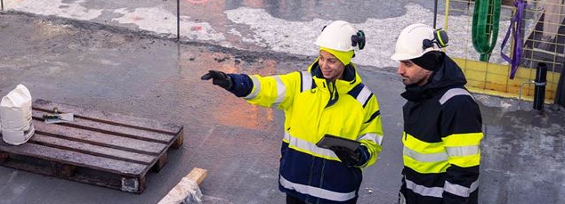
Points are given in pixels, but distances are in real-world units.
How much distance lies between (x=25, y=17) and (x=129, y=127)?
152 inches

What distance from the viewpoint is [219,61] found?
39.0 ft

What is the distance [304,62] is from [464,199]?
19.1 ft

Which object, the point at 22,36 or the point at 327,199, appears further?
the point at 22,36

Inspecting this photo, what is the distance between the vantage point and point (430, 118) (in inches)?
251

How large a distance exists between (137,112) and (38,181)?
5.35 ft

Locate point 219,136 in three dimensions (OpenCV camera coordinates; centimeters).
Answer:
(-63, 35, 1015)

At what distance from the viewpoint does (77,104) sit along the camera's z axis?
35.0 ft

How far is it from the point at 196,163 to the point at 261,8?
4327mm

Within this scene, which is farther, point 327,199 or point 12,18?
point 12,18

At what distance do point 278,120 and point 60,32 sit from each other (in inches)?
137

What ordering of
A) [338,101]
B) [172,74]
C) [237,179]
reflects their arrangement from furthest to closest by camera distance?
[172,74]
[237,179]
[338,101]

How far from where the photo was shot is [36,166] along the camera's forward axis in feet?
30.6

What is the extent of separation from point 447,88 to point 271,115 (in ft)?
14.3

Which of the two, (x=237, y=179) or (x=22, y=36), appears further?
(x=22, y=36)

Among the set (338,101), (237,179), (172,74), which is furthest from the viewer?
(172,74)

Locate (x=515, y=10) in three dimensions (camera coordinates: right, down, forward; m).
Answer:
(2.46, -0.97, 10.78)

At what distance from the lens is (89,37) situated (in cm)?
1239

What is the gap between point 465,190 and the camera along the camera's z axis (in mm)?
6271

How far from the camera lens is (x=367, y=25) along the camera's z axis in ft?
42.7

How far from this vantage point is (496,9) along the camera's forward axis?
10.7 meters

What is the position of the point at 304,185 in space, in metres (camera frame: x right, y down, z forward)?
(0.15, 0.56, 6.78)

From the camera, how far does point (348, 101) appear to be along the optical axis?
21.7ft
